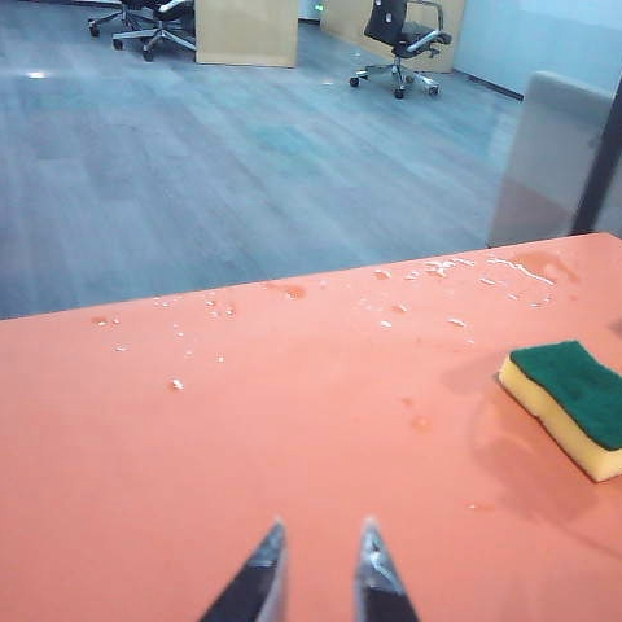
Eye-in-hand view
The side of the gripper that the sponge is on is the right.
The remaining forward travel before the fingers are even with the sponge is 0.222 m.
